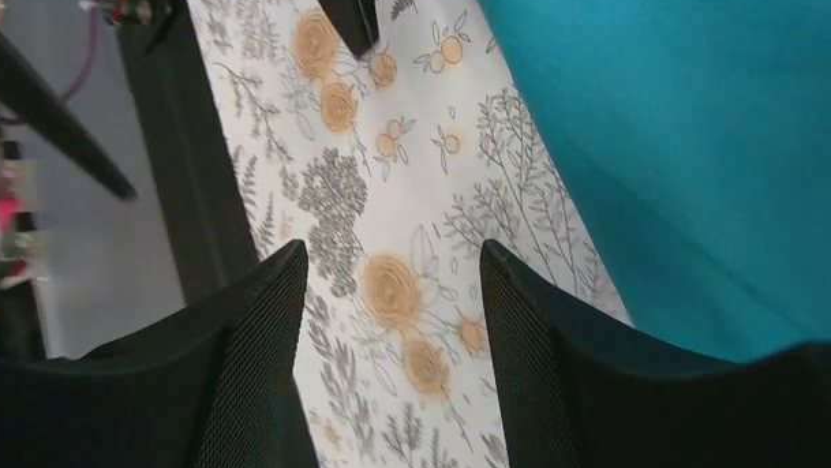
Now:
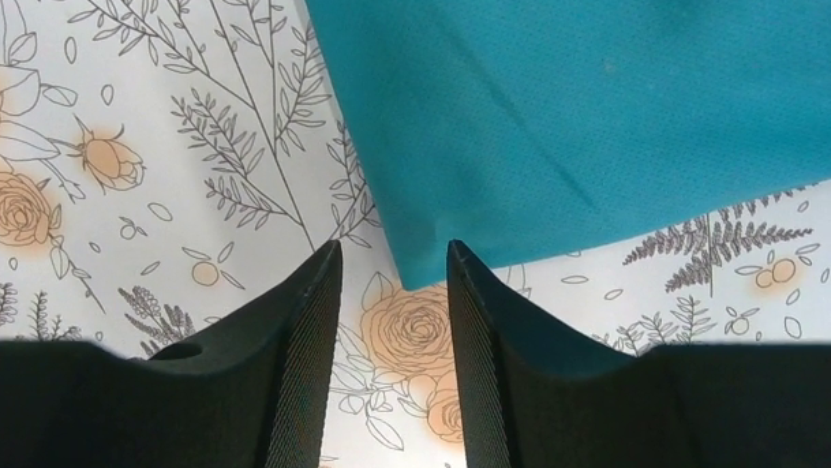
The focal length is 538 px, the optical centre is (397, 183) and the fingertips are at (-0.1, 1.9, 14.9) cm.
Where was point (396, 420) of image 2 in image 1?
out of view
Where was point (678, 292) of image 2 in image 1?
out of view
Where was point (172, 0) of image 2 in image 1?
[507, 231]
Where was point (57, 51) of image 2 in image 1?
[447, 266]
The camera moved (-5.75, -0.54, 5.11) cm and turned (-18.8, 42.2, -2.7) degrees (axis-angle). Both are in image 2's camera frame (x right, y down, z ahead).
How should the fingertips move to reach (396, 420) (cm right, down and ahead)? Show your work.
Match in image 1: out of view, so can't triangulate
Estimated depth ~ 20.3 cm
Right of the camera = (x - centre x) * depth / focal length = (396 - 397) * 20.3 / 538 = 0.0 cm
Down from the camera = (y - centre y) * depth / focal length = (420 - 183) * 20.3 / 538 = 8.9 cm
From the fingertips = (right, down, depth) - fingertips = (0.0, 8.9, 20.3) - (-0.1, 1.9, 14.9) = (0.1, 7.0, 5.4) cm
Between the fingers? no
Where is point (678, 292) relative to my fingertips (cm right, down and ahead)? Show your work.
Match in image 1: out of view, so can't triangulate
Estimated depth ~ 18.2 cm
Right of the camera = (x - centre x) * depth / focal length = (678 - 397) * 18.2 / 538 = 9.5 cm
Down from the camera = (y - centre y) * depth / focal length = (292 - 183) * 18.2 / 538 = 3.7 cm
From the fingertips = (right, down, depth) - fingertips = (9.5, 3.7, 18.2) - (-0.1, 1.9, 14.9) = (9.6, 1.8, 3.3) cm
Between the fingers? no
